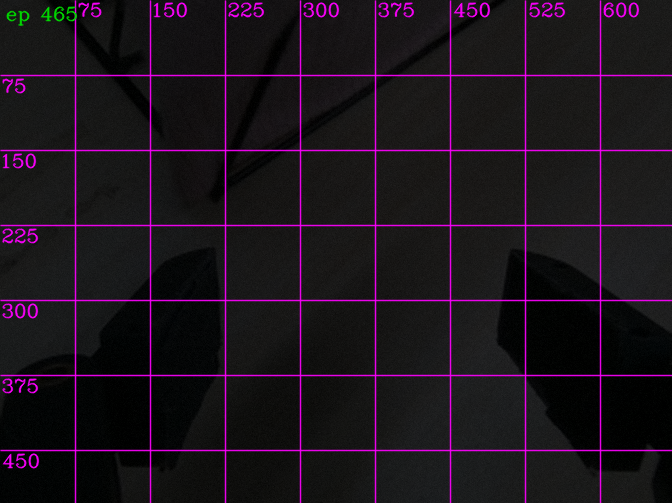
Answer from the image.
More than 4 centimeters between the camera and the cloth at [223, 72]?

Yes.

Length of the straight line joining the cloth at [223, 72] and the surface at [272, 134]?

6.5 centimeters.

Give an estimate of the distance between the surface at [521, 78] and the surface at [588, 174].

5.0 centimeters.

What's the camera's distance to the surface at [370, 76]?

17.9 centimeters.

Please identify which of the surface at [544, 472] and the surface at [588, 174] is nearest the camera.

The surface at [544, 472].

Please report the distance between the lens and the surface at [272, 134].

16.4 centimeters.

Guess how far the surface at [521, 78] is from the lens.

19.5 centimeters.

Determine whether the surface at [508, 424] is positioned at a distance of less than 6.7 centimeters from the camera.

No.

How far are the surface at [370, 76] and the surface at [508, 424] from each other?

13.5 centimeters.

